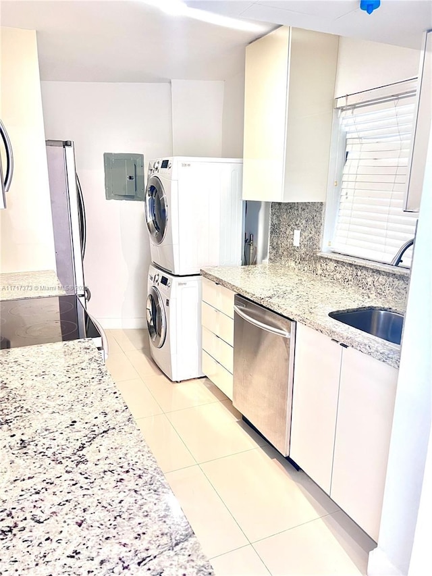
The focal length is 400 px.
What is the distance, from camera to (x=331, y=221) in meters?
2.66

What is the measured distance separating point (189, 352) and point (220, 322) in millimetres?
533

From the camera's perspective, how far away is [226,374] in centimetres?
274

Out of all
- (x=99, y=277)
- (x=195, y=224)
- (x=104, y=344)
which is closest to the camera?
(x=104, y=344)

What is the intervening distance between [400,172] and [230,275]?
1.19m

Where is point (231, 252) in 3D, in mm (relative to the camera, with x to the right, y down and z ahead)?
(125, -277, 3148)

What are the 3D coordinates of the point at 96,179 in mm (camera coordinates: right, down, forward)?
(-1217, -1097, 4059)

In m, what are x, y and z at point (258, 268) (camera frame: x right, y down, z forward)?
(0.32, -0.15, 2.99)

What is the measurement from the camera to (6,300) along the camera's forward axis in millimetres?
2020

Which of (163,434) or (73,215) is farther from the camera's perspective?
(73,215)

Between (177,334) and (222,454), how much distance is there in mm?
1011

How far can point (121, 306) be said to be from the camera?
4.36 m

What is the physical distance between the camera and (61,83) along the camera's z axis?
3770mm

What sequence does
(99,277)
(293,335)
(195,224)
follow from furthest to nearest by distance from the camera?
(99,277) → (195,224) → (293,335)

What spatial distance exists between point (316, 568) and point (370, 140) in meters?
2.20

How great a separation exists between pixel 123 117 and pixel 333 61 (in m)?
2.26

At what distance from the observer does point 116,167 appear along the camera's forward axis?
4055mm

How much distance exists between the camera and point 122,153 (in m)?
4.04

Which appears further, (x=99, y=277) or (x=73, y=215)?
(x=99, y=277)

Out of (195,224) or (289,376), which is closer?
(289,376)

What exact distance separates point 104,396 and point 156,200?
2246 millimetres

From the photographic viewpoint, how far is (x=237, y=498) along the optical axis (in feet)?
6.55

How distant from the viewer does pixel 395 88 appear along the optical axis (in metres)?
2.09
